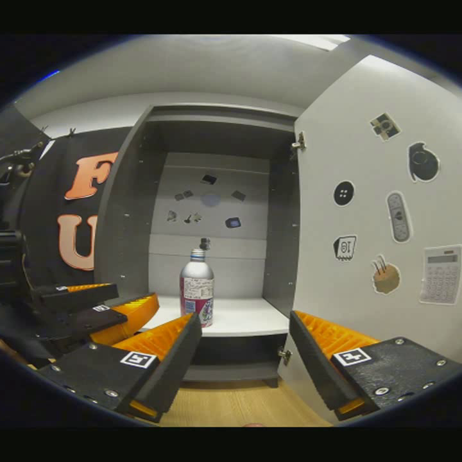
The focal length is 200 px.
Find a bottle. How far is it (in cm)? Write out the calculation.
Position in the image: (197, 288)
Opposite edges: (179, 288), (213, 288)
Size in pixels = 213 - 179 = 34 px
True size ≈ 6.7 cm
Distance = focal length * true size / size in pixels = 200 * 6.7 / 34 = 39.4 cm
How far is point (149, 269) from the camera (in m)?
0.633
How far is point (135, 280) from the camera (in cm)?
49.5
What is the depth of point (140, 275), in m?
0.549
